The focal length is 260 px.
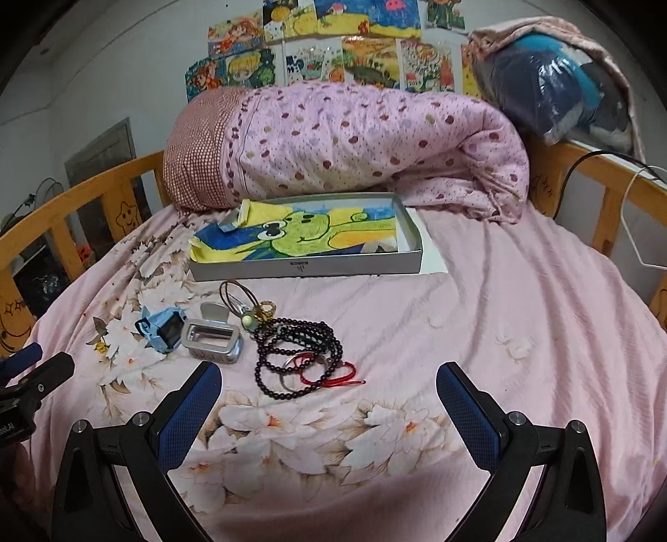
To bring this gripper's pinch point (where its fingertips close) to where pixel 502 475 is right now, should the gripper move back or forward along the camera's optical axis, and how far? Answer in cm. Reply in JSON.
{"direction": "back", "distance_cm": 8.8}

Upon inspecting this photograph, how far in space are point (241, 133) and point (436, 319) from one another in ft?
1.863

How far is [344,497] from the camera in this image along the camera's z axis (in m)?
0.132

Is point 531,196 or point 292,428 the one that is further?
point 531,196

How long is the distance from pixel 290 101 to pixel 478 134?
432mm

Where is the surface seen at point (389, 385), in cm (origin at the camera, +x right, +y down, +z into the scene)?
(5.2, 8.1, 20.5)

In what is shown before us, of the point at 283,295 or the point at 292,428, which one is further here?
the point at 283,295

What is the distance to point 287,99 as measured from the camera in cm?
49.9

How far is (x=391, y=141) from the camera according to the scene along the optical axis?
1.361 feet

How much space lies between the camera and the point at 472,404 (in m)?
0.074

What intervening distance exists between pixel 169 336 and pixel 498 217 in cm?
57.7

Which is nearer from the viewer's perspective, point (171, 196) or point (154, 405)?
point (154, 405)

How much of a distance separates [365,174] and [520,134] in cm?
41.6

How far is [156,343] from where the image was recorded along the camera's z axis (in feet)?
0.783

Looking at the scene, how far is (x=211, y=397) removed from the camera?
3.68 inches

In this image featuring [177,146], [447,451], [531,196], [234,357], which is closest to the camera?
[447,451]

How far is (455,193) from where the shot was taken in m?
0.466

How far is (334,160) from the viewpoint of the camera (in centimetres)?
45.7

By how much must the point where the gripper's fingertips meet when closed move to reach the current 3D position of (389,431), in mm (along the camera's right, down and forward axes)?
(44, 68, 37)

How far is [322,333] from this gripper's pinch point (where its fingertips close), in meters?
0.126

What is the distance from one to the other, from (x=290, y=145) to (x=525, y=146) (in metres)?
0.560

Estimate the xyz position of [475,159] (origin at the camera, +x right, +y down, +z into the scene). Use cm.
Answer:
(29.9, -26.8, 41.1)

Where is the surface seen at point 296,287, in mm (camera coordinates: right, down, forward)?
(-43, -5, 333)

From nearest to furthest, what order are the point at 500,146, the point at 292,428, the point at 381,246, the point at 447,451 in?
the point at 447,451 → the point at 292,428 → the point at 381,246 → the point at 500,146

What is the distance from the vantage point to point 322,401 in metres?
0.200

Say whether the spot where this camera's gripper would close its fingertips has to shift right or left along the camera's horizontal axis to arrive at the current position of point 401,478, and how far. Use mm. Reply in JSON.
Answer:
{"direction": "right", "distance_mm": 48}

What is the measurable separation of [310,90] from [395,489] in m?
0.752
